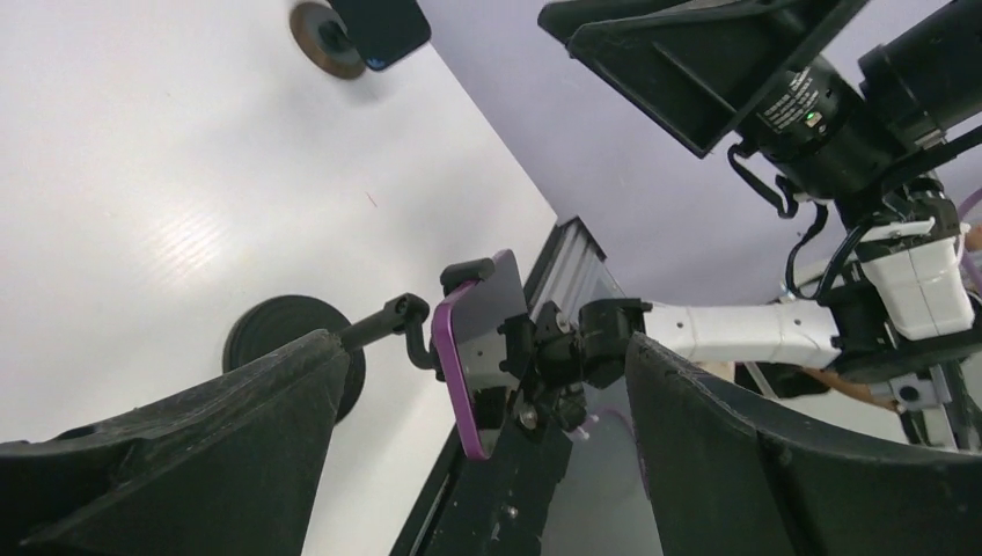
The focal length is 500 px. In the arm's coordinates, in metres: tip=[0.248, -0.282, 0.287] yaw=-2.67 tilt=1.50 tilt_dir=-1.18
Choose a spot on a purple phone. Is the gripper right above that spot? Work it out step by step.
Purple phone: pixel (482, 304)
Going straight down, the gripper lands at: (177, 474)
Error right in the picture ≈ 0.054 m
Error up in the picture ≈ 0.059 m
Picture right, in the arm's axes = (cos(yaw), sin(yaw)) = (cos(-2.67), sin(-2.67)) = (-0.891, -0.454)
Picture up, in the arm's axes = (-sin(yaw), cos(yaw)) = (0.454, -0.891)
Move = error right · picture right + error up · picture up = 0.054 · (-0.891, -0.454) + 0.059 · (0.454, -0.891) = (-0.021, -0.077) m
Target = tip + move = (0.248, -0.282) + (-0.021, -0.077) = (0.227, -0.359) m
Distance to move = √((-0.021)² + (-0.077)²) = 0.080 m
Lined up (within 0.02 m)? 0.080 ≥ 0.02, so no
